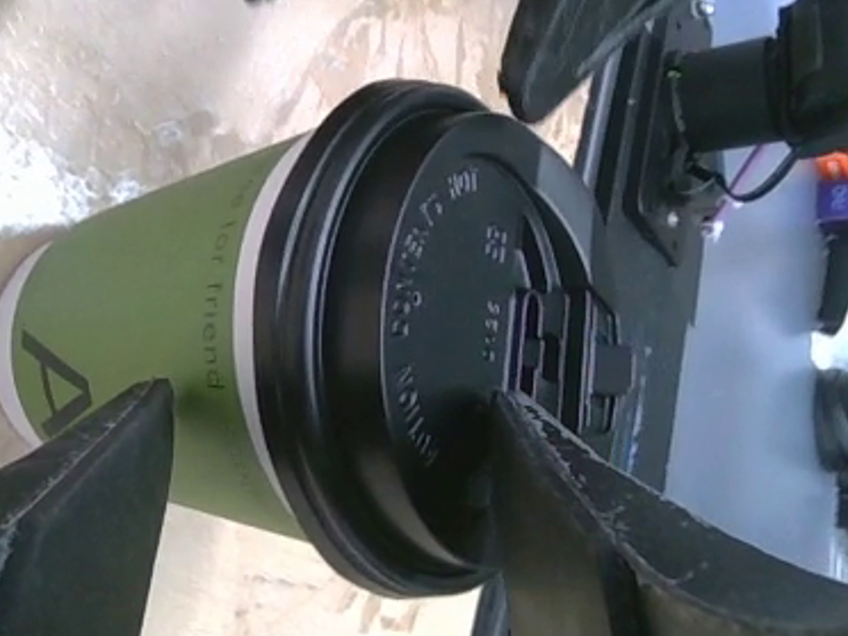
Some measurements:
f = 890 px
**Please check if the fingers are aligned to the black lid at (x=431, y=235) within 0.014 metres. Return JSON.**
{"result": false}

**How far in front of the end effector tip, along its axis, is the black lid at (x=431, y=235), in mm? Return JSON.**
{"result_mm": 14}

